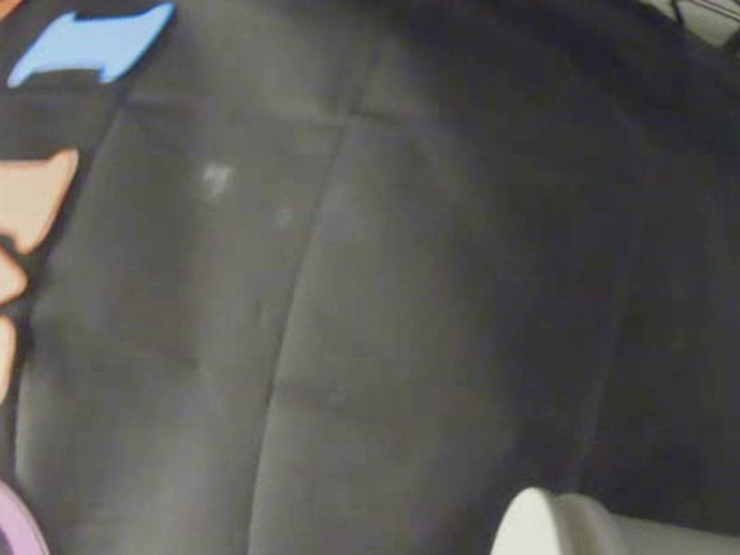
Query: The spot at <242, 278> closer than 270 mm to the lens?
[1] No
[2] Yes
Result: 1
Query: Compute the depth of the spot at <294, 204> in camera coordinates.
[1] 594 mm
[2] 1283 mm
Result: 1
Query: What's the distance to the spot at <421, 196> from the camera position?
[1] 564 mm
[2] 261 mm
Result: 1
